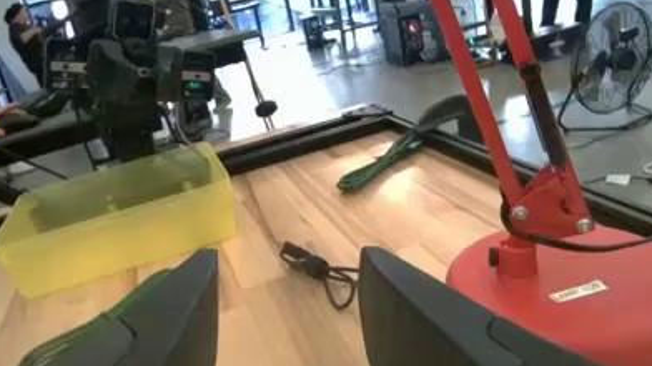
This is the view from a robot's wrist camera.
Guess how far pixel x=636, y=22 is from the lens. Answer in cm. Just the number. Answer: 288.6
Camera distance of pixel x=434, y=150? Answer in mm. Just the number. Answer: 707
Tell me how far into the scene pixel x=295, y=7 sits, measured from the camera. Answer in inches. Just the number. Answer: 197.5
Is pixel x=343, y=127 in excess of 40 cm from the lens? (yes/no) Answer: Yes.
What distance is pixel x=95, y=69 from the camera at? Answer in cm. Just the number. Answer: 51.9
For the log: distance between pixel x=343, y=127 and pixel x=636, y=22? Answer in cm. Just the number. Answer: 263.5
